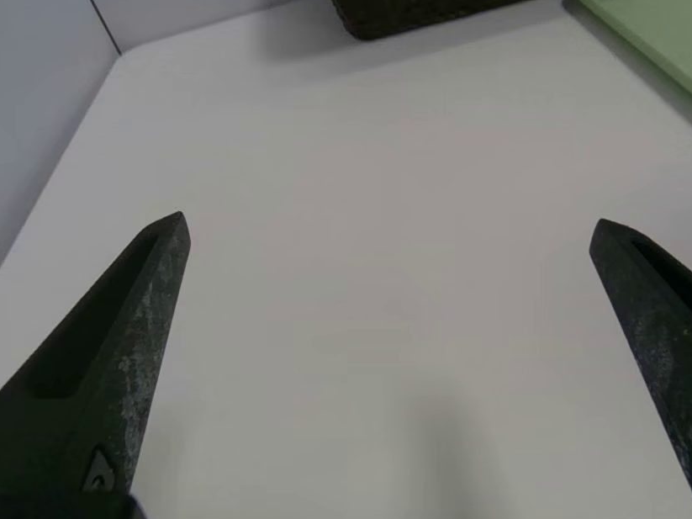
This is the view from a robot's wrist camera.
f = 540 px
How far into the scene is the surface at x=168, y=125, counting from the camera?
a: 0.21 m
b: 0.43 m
b
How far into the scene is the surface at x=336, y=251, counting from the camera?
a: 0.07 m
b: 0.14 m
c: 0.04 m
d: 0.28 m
d
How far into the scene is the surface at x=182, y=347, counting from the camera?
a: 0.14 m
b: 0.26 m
b
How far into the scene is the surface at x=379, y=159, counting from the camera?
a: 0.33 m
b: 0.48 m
a
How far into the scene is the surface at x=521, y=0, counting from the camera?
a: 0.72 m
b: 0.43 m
b
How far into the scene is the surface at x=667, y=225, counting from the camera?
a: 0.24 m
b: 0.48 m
a
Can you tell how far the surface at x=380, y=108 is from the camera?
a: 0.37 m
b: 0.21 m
a
